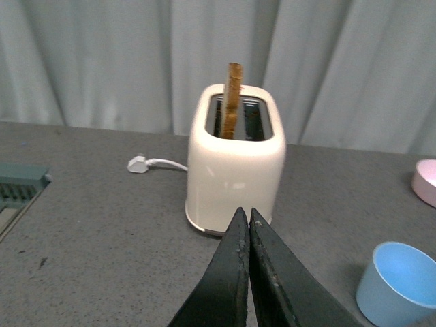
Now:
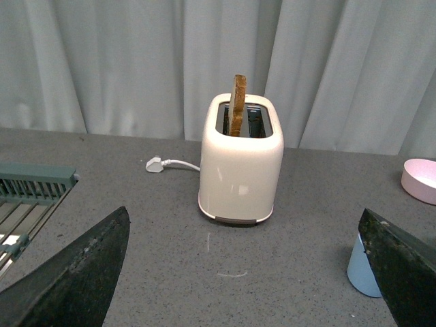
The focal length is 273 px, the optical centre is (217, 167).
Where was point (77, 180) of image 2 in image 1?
[49, 182]
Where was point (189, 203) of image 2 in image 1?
[176, 210]
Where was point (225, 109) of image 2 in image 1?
[218, 103]
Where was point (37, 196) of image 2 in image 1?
[5, 198]
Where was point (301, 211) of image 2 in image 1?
[302, 220]
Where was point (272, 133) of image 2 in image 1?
[271, 135]
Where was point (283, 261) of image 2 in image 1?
hidden
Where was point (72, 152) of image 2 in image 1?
[46, 148]
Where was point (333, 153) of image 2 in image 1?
[337, 151]
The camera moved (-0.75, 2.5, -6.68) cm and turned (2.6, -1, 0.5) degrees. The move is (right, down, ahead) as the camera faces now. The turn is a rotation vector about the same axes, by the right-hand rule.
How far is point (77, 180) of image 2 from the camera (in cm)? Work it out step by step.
In image 1: (49, 182)
Lens distortion: small
Corrected for the turn = (49, 182) rotated by (-2.6, 1, -0.5) degrees = (55, 196)
Shift in x = 55 - 77 = -22 px
Pixels from centre = 55 - 217 = -162 px
Depth = (focal length * move right - pixels from centre * move ahead) / shift = (273 * (-0.75) - (-162) * (-6.68)) / (-22) = (-204.75 - 1082.16) / (-22) = -1286.91 / (-22) = 58.5 cm
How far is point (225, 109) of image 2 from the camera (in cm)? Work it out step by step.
In image 1: (218, 103)
Lens distortion: small
Corrected for the turn = (218, 103) rotated by (-2.6, 1, -0.5) degrees = (222, 116)
Shift in y = 116 - 109 = 7 px, too small to triangulate
Depth ~ 52.0 cm
